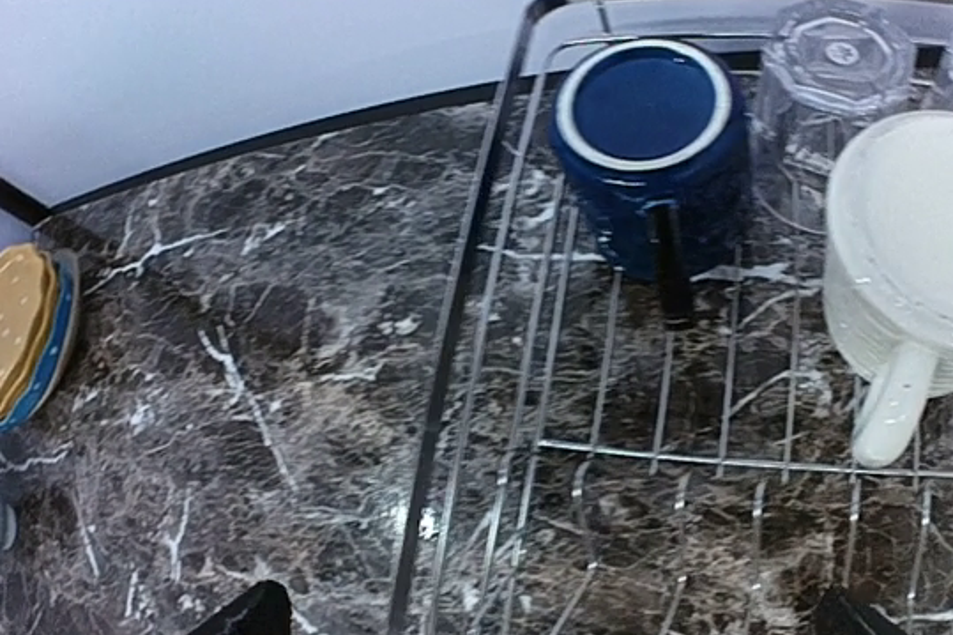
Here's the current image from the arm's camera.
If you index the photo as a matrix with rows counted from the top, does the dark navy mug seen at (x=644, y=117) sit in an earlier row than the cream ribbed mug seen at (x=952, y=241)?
yes
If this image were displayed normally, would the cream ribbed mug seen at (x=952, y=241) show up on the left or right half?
right
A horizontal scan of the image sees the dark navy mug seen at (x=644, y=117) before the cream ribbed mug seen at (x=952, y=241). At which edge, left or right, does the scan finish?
right
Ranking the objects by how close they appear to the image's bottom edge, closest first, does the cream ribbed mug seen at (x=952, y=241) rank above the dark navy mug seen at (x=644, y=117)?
yes
